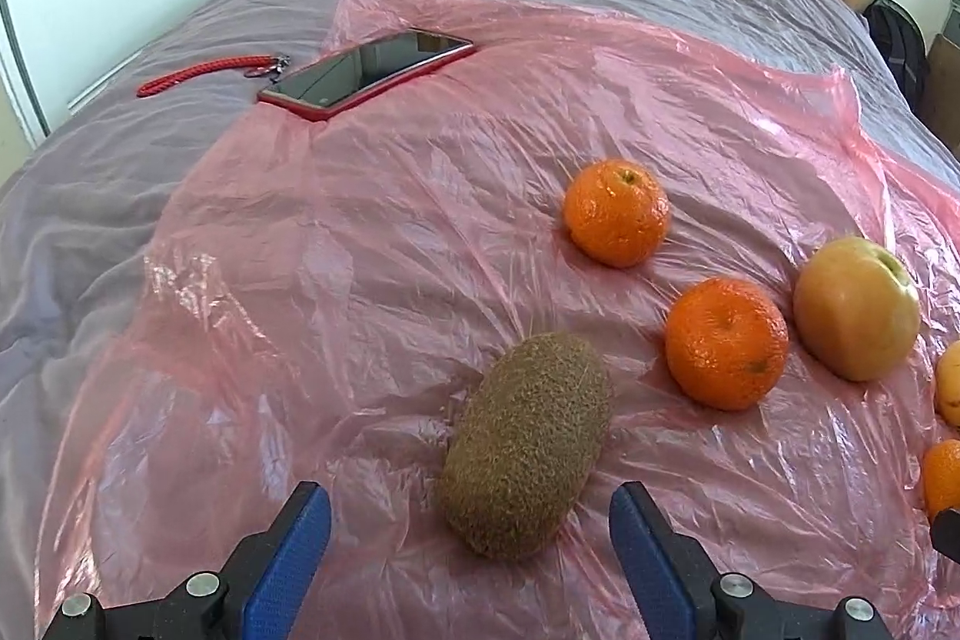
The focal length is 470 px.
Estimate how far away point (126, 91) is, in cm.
25.2
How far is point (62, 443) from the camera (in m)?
0.111
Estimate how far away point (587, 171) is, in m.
0.176
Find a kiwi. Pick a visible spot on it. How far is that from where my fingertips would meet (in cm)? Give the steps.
Where the fingertips would meet: pixel (464, 489), depth: about 13.1 cm
Kiwi: pixel (526, 445), depth: about 12.2 cm
Ahead = object depth - fingertip depth = 12.2 - 13.1 = -0.9 cm
Right of the fingertips: about 1.6 cm
Down from the fingertips: about -1.4 cm
Straight-line distance = sqrt(ahead^2 + right^2 + down^2) = sqrt((-0.9)^2 + 1.6^2 + (-1.4)^2) = 2.3 cm
